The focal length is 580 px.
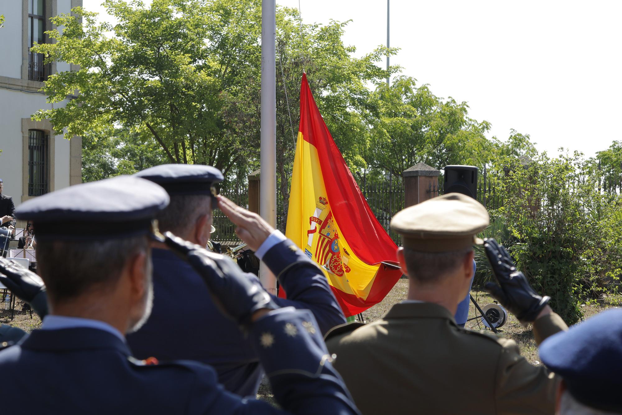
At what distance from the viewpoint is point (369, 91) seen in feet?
65.7

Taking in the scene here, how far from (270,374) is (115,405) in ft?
0.99

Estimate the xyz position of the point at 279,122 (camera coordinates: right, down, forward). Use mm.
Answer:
(-751, -2032, 13922)

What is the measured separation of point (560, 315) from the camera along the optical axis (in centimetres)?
838

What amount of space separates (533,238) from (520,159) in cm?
200

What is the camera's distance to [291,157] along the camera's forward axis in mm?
15477

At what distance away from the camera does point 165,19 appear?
1952cm

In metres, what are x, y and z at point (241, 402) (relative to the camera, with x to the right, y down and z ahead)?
(-0.14, 0.39, 1.15)

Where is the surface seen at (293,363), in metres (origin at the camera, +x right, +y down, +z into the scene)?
(-0.03, 0.30, 1.11)

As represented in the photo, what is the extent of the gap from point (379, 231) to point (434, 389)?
15.3 ft

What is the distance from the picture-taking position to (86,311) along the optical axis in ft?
3.87

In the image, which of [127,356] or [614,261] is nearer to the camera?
[127,356]

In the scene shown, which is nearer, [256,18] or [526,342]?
[526,342]

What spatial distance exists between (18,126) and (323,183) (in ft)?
68.1

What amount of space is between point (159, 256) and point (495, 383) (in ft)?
3.63

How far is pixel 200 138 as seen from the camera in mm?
21828

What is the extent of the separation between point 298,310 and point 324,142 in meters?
5.10

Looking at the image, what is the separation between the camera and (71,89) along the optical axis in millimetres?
18812

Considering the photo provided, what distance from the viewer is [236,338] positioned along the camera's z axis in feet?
5.88

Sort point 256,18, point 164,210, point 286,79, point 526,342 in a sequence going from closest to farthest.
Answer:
point 164,210, point 526,342, point 286,79, point 256,18

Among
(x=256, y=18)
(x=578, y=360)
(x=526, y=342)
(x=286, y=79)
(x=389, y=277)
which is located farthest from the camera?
(x=256, y=18)

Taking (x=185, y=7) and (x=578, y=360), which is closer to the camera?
(x=578, y=360)

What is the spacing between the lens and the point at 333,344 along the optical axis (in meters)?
1.97
